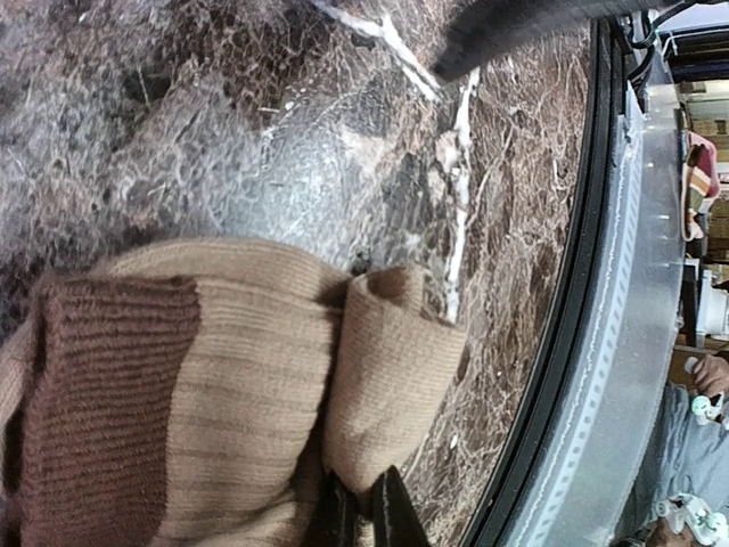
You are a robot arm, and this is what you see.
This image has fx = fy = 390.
The distance between the lens and the spot at pixel 483,165 is 133 mm.
The distance between the lens and the spot at pixel 510,329 is 151 mm.
The straight-line distance between the spot at pixel 90,219 and the spot at pixel 483,165 is 123 mm.
